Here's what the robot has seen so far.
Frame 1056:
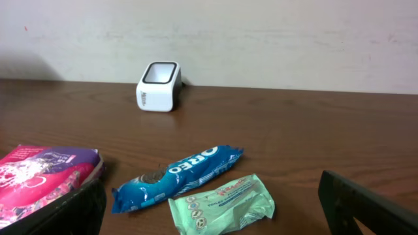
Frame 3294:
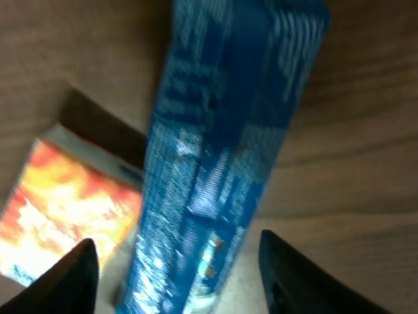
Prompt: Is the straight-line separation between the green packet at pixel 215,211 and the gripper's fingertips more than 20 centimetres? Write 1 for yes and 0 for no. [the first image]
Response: 0

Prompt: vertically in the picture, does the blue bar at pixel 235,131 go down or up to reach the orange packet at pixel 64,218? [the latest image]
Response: down

